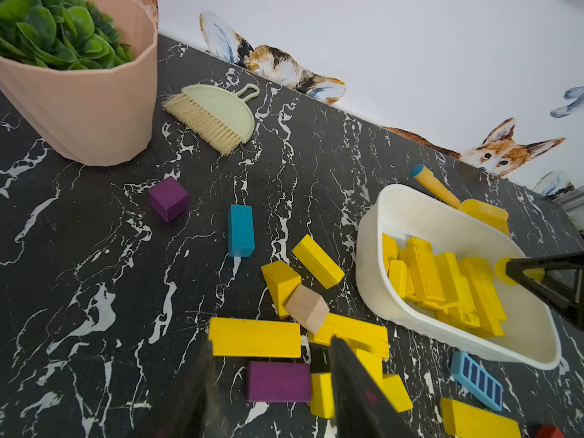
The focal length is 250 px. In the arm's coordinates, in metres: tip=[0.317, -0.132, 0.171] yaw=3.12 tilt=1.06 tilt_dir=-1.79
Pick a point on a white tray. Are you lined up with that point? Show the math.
White tray: pixel (403, 215)
Going straight down, the gripper lands at: (213, 366)
Offset right in the picture ≈ 0.240 m
Offset up in the picture ≈ 0.177 m
Picture right, in the arm's axes = (cos(yaw), sin(yaw)) = (cos(3.12), sin(3.12)) = (-1.000, 0.022)
Picture up, in the arm's axes = (-sin(yaw), cos(yaw)) = (-0.022, -1.000)
Move = offset right × picture right + offset up × picture up = 0.240 × (-1.000, 0.022) + 0.177 × (-0.022, -1.000) = (-0.244, -0.172) m
Goal = tip + move = (0.317, -0.132) + (-0.244, -0.172) = (0.073, -0.304) m
Distance to move = √((-0.244)² + (-0.172)²) = 0.299 m
Lined up (within 0.02 m)? 0.299 ≥ 0.02, so no
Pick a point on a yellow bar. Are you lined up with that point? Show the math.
Yellow bar: pixel (241, 338)
Going straight down, the gripper lands at: (213, 366)
Offset right in the picture ≈ 0.021 m
Offset up in the picture ≈ 0.021 m
Picture right, in the arm's axes = (cos(yaw), sin(yaw)) = (cos(3.12), sin(3.12)) = (-1.000, 0.022)
Picture up, in the arm's axes = (-sin(yaw), cos(yaw)) = (-0.022, -1.000)
Move = offset right × picture right + offset up × picture up = 0.021 × (-1.000, 0.022) + 0.021 × (-0.022, -1.000) = (-0.021, -0.021) m
Goal = tip + move = (0.317, -0.132) + (-0.021, -0.021) = (0.296, -0.153) m
Distance to move = √((-0.021)² + (-0.021)²) = 0.030 m
Lined up (within 0.02 m)? 0.030 ≥ 0.02, so no
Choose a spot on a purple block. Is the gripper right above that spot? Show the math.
Purple block: pixel (277, 380)
Going straight down, the gripper lands at: (213, 366)
Offset right in the picture ≈ 0.055 m
Offset up in the picture ≈ -0.010 m
Picture right, in the arm's axes = (cos(yaw), sin(yaw)) = (cos(3.12), sin(3.12)) = (-1.000, 0.022)
Picture up, in the arm's axes = (-sin(yaw), cos(yaw)) = (-0.022, -1.000)
Move = offset right × picture right + offset up × picture up = 0.055 × (-1.000, 0.022) + (-0.010) × (-0.022, -1.000) = (-0.055, 0.011) m
Goal = tip + move = (0.317, -0.132) + (-0.055, 0.011) = (0.262, -0.121) m
Distance to move = √((-0.055)² + 0.011²) = 0.056 m
Lined up (within 0.02 m)? 0.056 ≥ 0.02, so no
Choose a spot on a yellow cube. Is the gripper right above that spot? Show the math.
Yellow cube: pixel (308, 253)
Going straight down, the gripper lands at: (213, 366)
Offset right in the picture ≈ 0.090 m
Offset up in the picture ≈ 0.105 m
Picture right, in the arm's axes = (cos(yaw), sin(yaw)) = (cos(3.12), sin(3.12)) = (-1.000, 0.022)
Picture up, in the arm's axes = (-sin(yaw), cos(yaw)) = (-0.022, -1.000)
Move = offset right × picture right + offset up × picture up = 0.090 × (-1.000, 0.022) + 0.105 × (-0.022, -1.000) = (-0.092, -0.103) m
Goal = tip + move = (0.317, -0.132) + (-0.092, -0.103) = (0.225, -0.235) m
Distance to move = √((-0.092)² + (-0.103)²) = 0.138 m
Lined up (within 0.02 m)? 0.138 ≥ 0.02, so no
